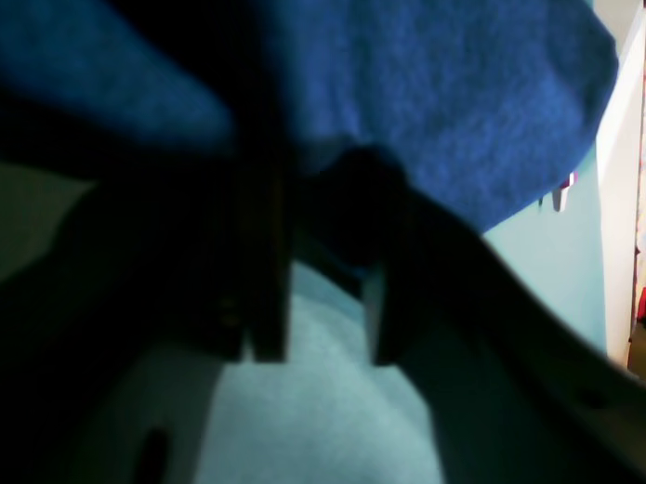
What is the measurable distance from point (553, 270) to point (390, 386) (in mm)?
208

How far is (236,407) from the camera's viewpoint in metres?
0.136

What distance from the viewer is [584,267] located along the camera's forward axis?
0.436 metres

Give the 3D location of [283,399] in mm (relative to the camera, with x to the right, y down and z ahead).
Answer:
(-11, 45, 149)

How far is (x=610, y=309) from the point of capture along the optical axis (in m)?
0.624

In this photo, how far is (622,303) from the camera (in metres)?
0.695

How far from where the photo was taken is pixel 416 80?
126 mm

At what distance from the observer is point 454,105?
13.3 centimetres

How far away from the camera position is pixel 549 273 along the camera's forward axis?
1.134 ft

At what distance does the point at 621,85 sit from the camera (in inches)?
15.88

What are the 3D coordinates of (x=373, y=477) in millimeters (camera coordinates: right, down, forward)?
(19, 90, 201)

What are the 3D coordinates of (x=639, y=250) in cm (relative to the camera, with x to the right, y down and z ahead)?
(44.9, 1.1, 72.4)

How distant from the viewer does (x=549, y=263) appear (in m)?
0.340
